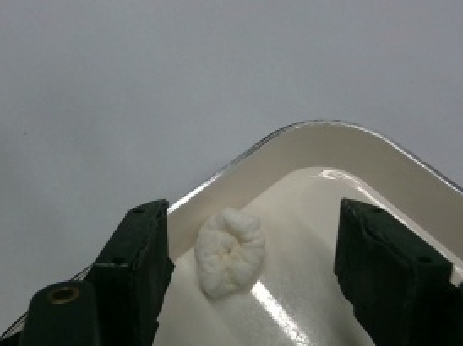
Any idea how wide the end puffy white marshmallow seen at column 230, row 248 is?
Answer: 2.2 centimetres
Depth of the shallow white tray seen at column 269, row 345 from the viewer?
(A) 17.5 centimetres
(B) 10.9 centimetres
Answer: (B)
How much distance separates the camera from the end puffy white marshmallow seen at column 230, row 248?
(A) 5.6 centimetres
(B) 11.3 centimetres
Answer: (B)
